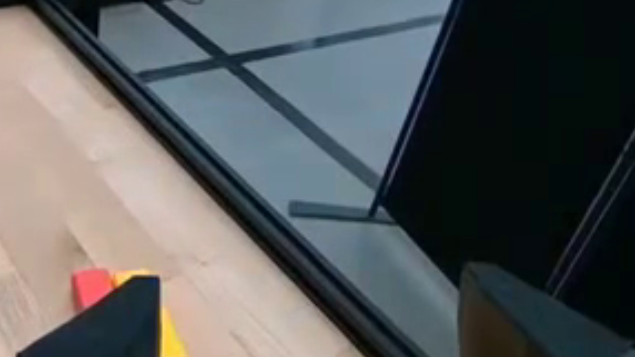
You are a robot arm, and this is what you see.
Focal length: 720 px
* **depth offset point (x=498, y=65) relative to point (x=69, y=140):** 1.0 m
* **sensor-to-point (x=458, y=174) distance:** 1.7 m
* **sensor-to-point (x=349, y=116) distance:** 2.3 m
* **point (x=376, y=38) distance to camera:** 2.8 m
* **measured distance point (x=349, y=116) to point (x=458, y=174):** 0.6 m
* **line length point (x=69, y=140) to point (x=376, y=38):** 2.3 m
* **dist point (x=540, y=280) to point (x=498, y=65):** 0.4 m
